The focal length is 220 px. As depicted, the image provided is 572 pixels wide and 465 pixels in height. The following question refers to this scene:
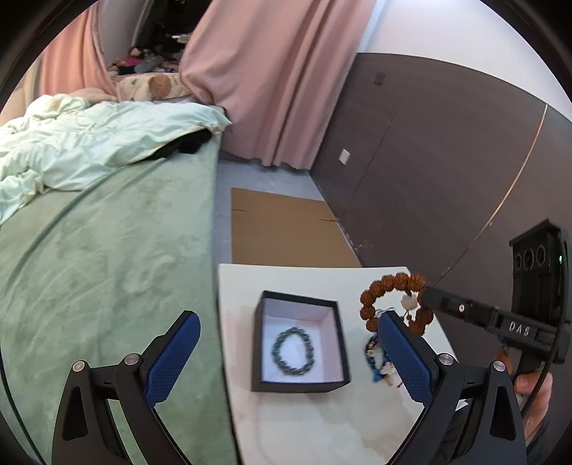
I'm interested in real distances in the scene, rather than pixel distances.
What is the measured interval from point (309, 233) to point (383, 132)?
2.422 feet

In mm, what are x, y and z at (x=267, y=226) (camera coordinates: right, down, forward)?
(-111, -124, 1206)

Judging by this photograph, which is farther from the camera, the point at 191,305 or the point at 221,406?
the point at 191,305

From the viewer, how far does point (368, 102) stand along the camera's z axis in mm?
1119

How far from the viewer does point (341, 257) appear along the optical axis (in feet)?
3.923

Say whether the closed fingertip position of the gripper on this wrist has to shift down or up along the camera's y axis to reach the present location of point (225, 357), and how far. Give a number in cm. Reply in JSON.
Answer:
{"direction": "down", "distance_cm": 10.3}

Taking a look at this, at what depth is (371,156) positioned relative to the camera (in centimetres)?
113.7

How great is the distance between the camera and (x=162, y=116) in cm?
57.5

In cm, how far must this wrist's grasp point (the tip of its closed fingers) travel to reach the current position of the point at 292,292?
23.1

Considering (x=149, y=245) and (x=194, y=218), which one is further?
(x=194, y=218)

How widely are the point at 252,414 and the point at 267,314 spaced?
145 mm

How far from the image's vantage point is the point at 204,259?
0.355 m

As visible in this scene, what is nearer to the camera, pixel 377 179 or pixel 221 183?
pixel 377 179

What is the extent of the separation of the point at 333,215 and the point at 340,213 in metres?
0.076

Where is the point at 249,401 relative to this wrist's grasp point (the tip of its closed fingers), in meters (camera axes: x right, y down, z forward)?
(-0.045, 0.147, 0.082)

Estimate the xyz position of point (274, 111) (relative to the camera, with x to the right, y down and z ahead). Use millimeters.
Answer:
(-99, -984, 1354)

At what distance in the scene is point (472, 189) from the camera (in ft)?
1.908

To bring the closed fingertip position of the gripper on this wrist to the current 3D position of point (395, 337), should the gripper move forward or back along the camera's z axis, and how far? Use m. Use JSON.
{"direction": "back", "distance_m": 0.042}

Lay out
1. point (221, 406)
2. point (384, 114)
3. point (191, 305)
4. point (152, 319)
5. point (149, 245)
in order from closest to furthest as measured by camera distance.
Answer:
point (221, 406)
point (152, 319)
point (191, 305)
point (149, 245)
point (384, 114)

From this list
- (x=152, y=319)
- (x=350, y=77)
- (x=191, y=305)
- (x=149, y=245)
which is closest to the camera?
(x=152, y=319)

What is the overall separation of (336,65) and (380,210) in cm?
112.4

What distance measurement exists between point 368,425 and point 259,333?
209mm

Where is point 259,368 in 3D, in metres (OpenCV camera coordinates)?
(-0.029, 0.124, 0.202)

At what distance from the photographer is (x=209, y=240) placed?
397 mm

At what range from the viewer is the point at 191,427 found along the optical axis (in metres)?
0.168

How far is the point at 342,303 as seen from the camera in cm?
37.4

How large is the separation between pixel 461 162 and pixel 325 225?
90.5cm
